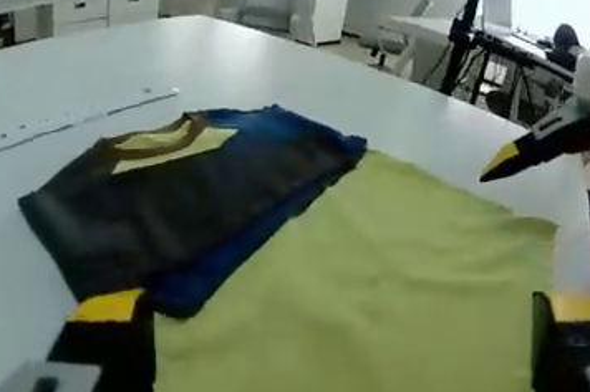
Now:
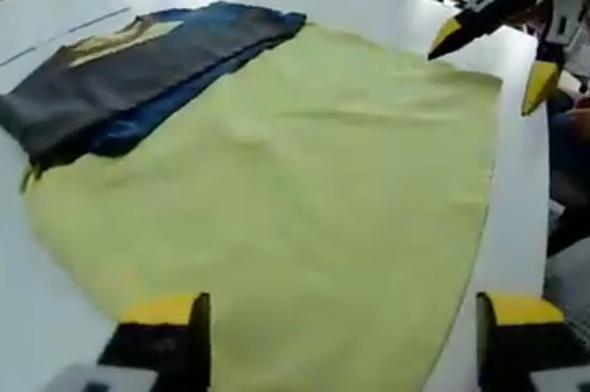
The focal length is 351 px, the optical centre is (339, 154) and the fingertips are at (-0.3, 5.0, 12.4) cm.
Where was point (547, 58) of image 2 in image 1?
out of view
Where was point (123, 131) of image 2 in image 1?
[185, 288]
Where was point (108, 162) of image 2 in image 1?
[169, 324]
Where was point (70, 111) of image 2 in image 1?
[122, 248]
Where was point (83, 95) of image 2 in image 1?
[133, 225]
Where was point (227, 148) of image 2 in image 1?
[300, 325]
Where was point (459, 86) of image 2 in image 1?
[520, 237]
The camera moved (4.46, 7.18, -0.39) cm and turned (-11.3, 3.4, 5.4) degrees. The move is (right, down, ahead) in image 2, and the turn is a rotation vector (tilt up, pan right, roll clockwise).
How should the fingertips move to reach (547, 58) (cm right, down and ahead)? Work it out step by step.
Match in image 1: out of view, so can't triangulate
Depth ≈ 23.5 cm
Right of the camera ≈ 16.5 cm
Down from the camera ≈ -7.6 cm
Offset = (right, down, depth) − fingertips = (16.5, -7.6, 23.5) − (-0.3, 5.0, 12.4) = (16.8, -12.6, 11.1) cm
Between the fingers? no
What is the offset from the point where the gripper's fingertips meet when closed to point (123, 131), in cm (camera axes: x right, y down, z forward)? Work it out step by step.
Match in image 1: (185, 288)
Lens distortion: too large to triangulate
Depth ≈ 20.6 cm
Right of the camera ≈ -14.7 cm
Down from the camera ≈ -1.5 cm
Offset = (right, down, depth) − fingertips = (-14.7, -1.5, 20.6) − (-0.3, 5.0, 12.4) = (-14.4, -6.5, 8.2) cm
Between the fingers? no
